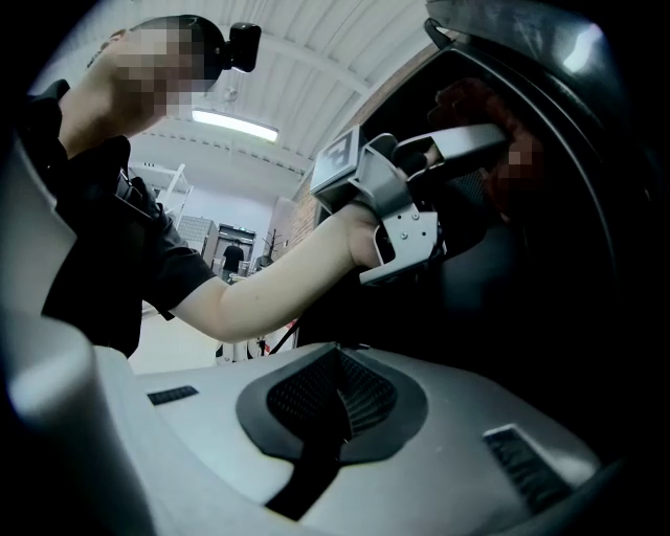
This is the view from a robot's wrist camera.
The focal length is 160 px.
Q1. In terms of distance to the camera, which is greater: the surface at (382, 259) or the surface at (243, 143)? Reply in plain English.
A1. Between the surface at (382, 259) and the surface at (243, 143), the more distant from the lens is the surface at (243, 143).

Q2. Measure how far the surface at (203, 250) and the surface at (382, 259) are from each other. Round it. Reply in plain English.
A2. The real-world distance between the surface at (203, 250) and the surface at (382, 259) is approximately 3.5 metres.

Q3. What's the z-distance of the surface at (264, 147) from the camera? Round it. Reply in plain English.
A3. From the viewpoint of this photo, the surface at (264, 147) is 2.1 metres away.

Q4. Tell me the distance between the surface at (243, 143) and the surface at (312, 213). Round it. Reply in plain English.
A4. The direct distance between the surface at (243, 143) and the surface at (312, 213) works out to 1.9 metres.

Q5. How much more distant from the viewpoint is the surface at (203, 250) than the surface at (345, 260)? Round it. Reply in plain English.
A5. Depth-wise, the surface at (203, 250) exceeds the surface at (345, 260) by 2.3 metres.

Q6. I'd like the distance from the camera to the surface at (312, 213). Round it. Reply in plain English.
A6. The camera sees the surface at (312, 213) at a depth of 1.6 metres.

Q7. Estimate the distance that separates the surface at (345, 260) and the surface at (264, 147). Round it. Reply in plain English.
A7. The 3D distance between the surface at (345, 260) and the surface at (264, 147) comes to 2.9 metres.

